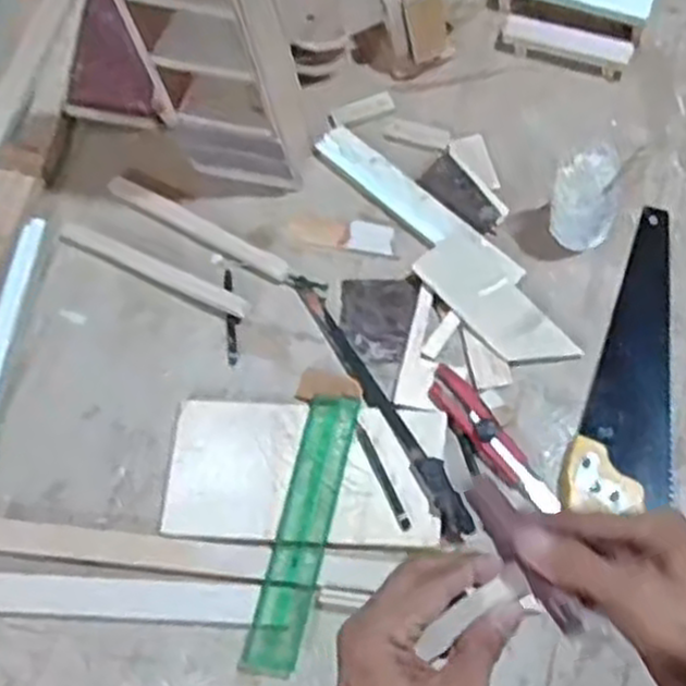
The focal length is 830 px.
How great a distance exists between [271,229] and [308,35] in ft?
0.680

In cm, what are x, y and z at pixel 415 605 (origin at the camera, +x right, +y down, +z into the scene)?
(3.4, 12.3, 37.4)

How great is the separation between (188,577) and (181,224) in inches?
14.29

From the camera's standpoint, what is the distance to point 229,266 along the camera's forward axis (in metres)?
0.890

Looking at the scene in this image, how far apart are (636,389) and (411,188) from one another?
31.1cm

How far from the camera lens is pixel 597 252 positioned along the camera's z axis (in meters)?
0.840

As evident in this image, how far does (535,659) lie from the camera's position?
2.198 ft

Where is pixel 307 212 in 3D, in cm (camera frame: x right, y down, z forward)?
(-2.8, -12.6, 91.0)

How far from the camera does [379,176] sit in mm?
906

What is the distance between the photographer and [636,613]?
0.346 metres

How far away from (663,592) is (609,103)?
0.708 meters

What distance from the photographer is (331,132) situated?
3.108ft

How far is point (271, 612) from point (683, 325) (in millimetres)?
476

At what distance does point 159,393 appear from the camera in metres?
0.851

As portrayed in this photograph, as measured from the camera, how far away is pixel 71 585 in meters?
0.773

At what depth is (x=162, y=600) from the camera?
29.53 inches

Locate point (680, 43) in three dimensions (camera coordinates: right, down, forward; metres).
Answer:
(0.383, -0.334, 0.950)
